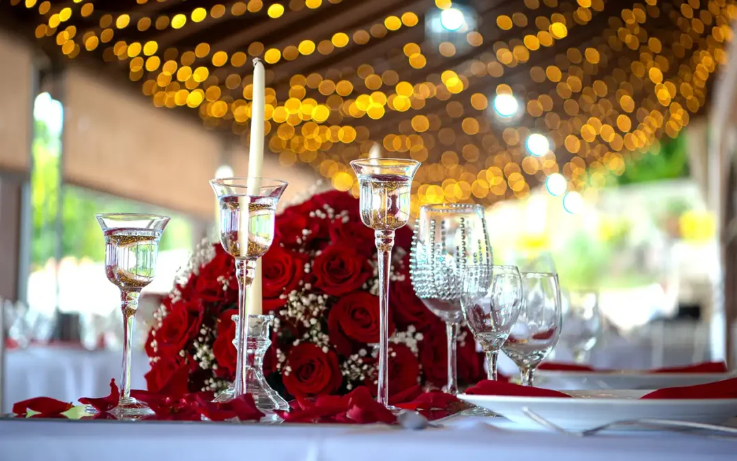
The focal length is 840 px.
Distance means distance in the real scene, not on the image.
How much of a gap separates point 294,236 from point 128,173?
234 inches

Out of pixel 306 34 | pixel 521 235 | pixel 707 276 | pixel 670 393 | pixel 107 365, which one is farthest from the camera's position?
pixel 521 235

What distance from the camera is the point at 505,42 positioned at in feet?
22.3

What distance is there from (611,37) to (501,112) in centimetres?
184

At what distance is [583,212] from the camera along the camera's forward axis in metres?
18.0

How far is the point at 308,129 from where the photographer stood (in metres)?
8.57

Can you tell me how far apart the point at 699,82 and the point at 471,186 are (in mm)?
5608

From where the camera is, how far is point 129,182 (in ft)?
22.6

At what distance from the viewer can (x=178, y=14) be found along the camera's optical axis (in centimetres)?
523

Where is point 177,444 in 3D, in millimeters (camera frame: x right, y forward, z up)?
(-159, 695, -178)

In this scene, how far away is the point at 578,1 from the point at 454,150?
526cm

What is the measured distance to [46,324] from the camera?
3.48 meters

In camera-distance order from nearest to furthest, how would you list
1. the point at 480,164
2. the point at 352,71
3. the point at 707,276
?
the point at 352,71
the point at 480,164
the point at 707,276

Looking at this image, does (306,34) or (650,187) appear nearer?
(306,34)

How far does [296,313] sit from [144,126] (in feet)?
20.6

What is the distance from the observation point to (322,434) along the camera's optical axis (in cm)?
70

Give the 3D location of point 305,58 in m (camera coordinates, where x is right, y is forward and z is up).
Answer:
(-0.51, 6.75, 1.38)

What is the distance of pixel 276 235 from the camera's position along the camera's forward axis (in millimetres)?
1239

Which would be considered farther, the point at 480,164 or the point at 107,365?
the point at 480,164

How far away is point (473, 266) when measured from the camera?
3.20 feet

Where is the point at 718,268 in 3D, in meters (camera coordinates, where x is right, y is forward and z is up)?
(3.61, 8.66, -0.39)

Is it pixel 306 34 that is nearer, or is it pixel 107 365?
pixel 107 365

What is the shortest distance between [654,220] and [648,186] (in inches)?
32.8
